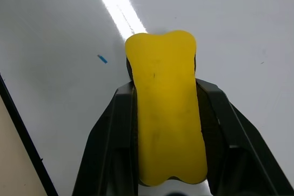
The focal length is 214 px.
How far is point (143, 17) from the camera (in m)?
0.132
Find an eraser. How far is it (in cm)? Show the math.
Position in the image: (165, 107)
Edges: (159, 35), (172, 176)
Apparent span = sqrt((172 - 159)^2 + (176 - 35)^2) = 142 px
Actual span: about 5.8 cm
Depth = focal length * actual span / apparent span = 214 * 5.8 / 142 = 8.7 cm
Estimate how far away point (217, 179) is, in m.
0.067
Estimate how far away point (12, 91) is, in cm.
11.3
